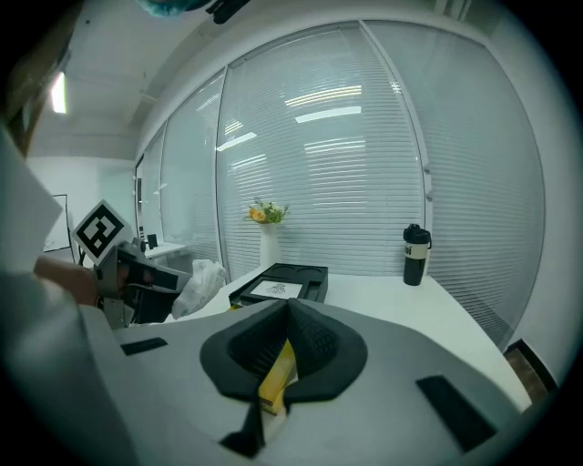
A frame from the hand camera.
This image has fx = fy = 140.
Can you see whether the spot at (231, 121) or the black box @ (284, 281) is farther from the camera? the spot at (231, 121)
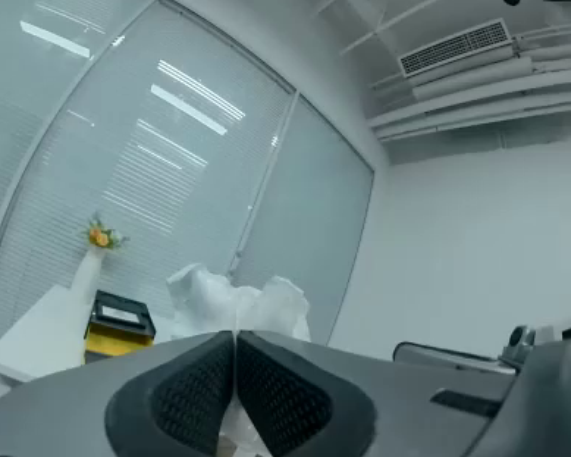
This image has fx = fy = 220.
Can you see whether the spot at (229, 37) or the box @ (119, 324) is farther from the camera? the spot at (229, 37)
